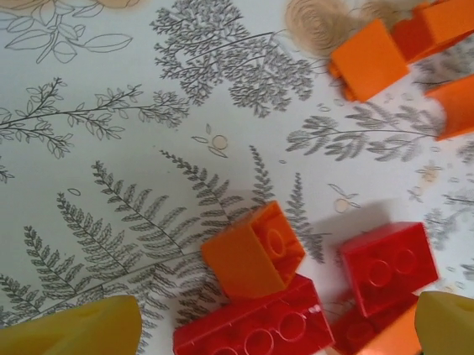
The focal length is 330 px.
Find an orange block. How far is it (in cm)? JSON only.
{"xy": [255, 258], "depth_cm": 13.4}
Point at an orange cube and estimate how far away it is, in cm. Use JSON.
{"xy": [439, 24], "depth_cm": 17.1}
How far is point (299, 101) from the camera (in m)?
0.177
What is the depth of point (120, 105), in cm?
15.0
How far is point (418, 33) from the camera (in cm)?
17.5
